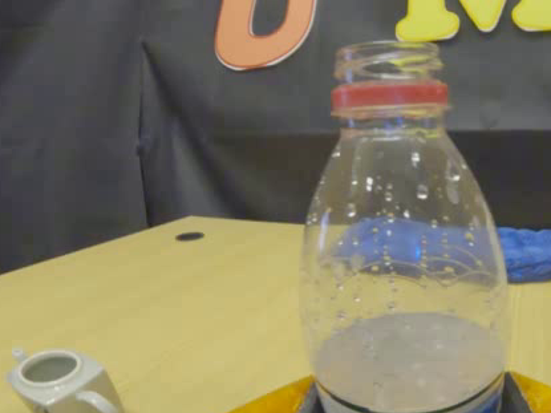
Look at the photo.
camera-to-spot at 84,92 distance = 103.7 centimeters
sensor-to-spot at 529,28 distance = 47.6 centimeters
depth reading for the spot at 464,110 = 56.5 centimeters
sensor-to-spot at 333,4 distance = 70.3 centimeters
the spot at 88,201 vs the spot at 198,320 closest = the spot at 198,320
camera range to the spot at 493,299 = 9.4 centimeters
